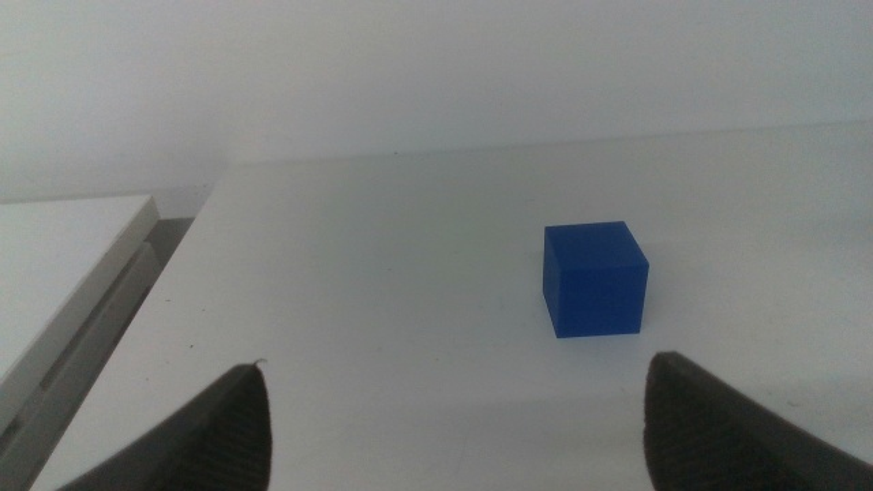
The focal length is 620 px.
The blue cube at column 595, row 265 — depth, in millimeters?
roughly 349 mm
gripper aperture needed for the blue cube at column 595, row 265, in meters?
roughly 0.061 m
